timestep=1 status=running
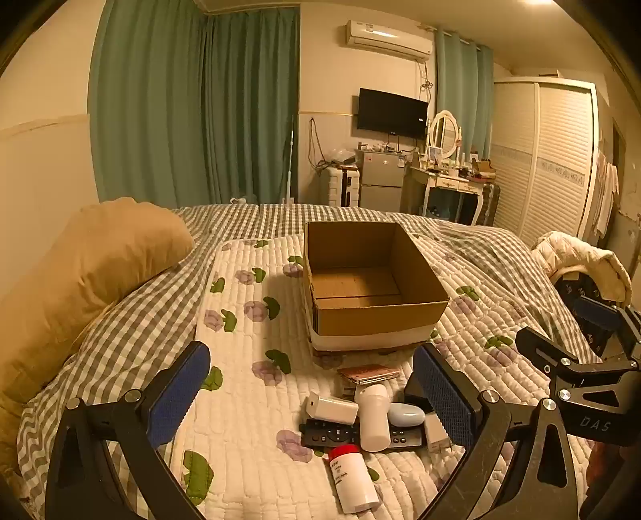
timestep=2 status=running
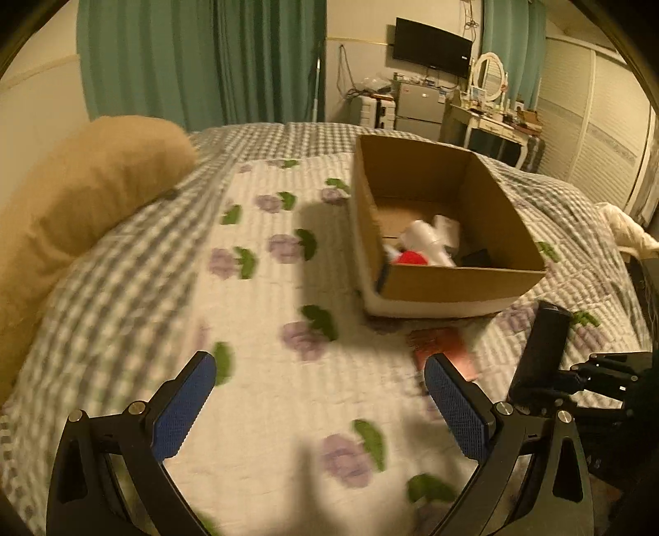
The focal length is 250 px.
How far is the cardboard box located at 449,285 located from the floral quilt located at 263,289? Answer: Approximately 17.9 centimetres.
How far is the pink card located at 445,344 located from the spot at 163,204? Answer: Approximately 34.1 centimetres.
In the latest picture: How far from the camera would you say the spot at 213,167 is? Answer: Approximately 35.6 centimetres.
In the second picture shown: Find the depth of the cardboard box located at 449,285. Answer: Approximately 20.2 centimetres.
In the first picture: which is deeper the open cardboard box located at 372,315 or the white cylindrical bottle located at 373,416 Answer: The open cardboard box.
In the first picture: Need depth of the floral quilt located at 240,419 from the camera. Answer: Approximately 21.6 centimetres.
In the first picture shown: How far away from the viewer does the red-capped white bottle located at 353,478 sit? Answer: Approximately 17.3 centimetres.
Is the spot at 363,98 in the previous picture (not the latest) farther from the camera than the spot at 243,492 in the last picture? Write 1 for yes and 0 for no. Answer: 1
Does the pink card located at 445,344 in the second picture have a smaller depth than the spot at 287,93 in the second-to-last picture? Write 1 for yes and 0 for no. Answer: 1
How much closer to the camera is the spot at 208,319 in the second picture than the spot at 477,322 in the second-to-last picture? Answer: 16.2 centimetres.
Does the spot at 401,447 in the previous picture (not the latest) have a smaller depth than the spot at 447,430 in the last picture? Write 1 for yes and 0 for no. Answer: 0
